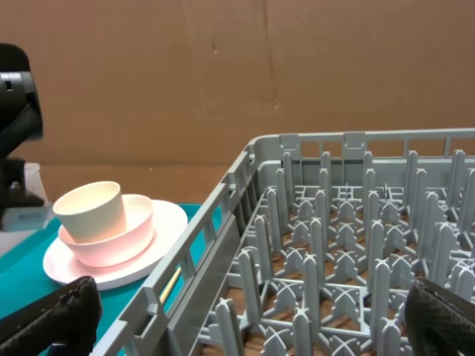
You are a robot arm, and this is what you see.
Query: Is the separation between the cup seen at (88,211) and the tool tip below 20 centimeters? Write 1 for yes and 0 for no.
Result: 0
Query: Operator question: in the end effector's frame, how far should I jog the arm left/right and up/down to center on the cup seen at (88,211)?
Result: left: 18.3 centimeters; down: 11.2 centimeters
